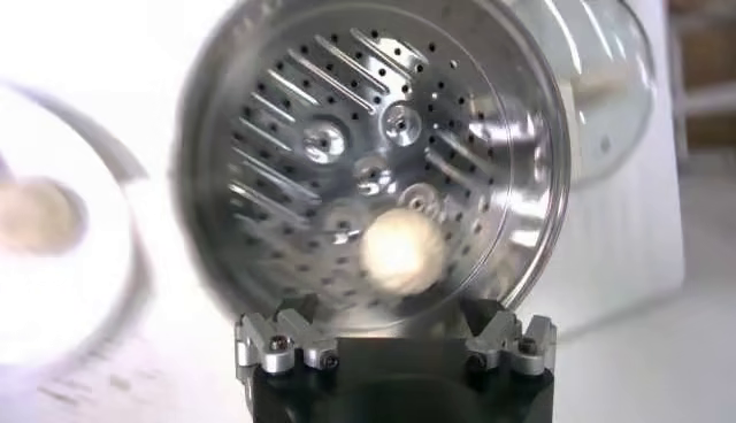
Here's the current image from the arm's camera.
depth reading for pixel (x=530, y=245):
33.2 centimetres
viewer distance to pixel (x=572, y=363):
49.9 centimetres
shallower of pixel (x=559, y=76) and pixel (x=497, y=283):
Pixel (x=497, y=283)
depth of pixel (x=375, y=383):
13.6 centimetres
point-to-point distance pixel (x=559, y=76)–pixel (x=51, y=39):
64.6 centimetres
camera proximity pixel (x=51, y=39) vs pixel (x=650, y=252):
Pixel (x=51, y=39)
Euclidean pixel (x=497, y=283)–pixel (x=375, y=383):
22.6 centimetres
